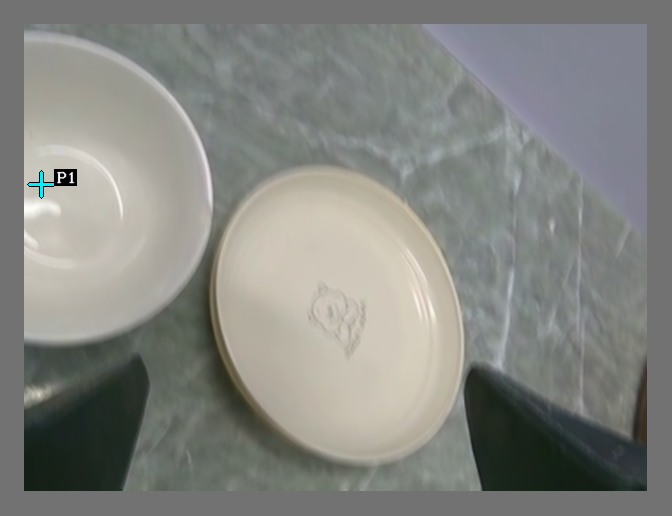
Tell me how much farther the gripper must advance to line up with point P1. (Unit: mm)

122

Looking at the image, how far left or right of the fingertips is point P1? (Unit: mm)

125 left

